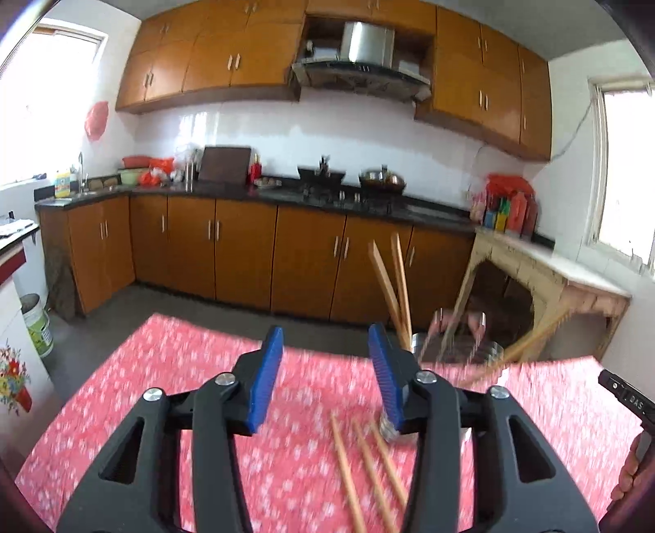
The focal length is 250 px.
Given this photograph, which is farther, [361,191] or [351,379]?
[361,191]

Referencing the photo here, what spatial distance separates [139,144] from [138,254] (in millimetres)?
1164

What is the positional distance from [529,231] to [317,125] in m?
1.767

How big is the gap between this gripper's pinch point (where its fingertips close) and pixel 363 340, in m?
1.393

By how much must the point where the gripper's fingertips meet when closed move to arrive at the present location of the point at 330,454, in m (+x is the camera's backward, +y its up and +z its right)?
(-0.106, -0.186, 0.004)

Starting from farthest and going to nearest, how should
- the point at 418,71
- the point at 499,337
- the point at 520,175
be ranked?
the point at 520,175 > the point at 418,71 > the point at 499,337

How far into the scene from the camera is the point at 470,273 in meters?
1.277

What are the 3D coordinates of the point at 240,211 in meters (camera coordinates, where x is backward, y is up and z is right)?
(-1.308, 0.302, -0.476)

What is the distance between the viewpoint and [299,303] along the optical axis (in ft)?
4.912

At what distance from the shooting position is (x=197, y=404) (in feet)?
0.199

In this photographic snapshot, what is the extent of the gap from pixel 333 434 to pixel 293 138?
181.9 centimetres

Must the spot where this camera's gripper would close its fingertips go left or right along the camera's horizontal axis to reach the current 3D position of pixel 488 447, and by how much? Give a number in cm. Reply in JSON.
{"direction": "right", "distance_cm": 4.6}

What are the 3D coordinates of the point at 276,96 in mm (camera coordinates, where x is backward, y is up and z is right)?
(-1457, 1188, -350)

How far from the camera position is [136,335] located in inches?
13.33

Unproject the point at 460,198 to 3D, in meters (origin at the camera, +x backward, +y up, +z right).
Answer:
(-1.738, 0.536, 1.046)

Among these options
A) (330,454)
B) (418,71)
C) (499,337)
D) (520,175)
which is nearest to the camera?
(330,454)

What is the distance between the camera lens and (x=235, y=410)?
6.2cm

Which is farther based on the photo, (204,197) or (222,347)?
(204,197)

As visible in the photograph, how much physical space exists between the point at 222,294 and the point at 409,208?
136.4 cm

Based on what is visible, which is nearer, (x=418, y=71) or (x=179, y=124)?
(x=418, y=71)

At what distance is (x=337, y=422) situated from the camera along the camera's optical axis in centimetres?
28.5

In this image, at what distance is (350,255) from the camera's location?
1.371 meters

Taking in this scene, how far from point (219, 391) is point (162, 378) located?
32.2 cm

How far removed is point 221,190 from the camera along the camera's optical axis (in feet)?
4.655

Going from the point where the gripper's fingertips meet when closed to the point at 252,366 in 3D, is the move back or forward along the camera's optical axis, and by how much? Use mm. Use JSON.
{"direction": "back", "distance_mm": 48}

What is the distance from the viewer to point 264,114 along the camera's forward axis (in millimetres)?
1603

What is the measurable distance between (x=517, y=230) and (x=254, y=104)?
2.151 m
